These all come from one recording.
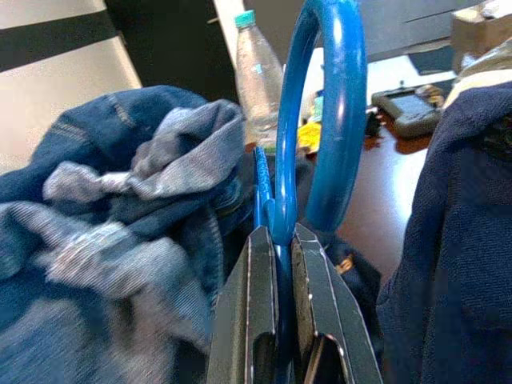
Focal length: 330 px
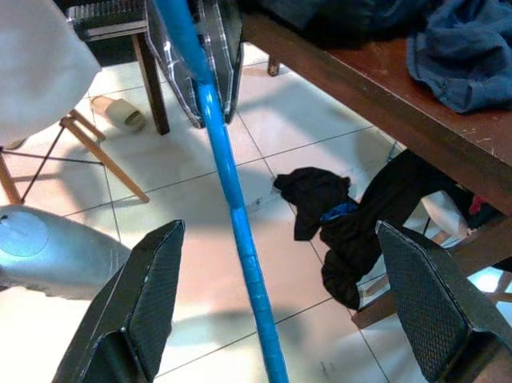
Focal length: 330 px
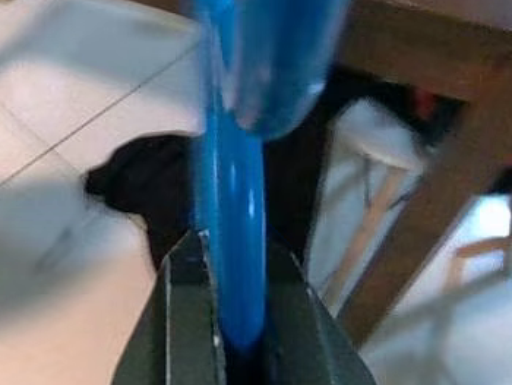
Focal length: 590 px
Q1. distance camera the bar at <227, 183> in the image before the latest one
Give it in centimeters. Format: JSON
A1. {"answer_cm": 10.9}

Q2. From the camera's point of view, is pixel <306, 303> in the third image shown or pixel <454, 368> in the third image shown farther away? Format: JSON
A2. {"answer": "pixel <454, 368> in the third image shown"}

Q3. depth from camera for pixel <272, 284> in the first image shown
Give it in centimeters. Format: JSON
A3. {"answer_cm": 7.5}

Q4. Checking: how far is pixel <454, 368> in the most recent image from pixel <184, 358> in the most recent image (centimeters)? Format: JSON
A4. {"answer_cm": 94.2}

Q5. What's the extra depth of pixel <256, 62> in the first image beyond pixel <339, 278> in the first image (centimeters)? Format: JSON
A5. {"answer_cm": 36.6}

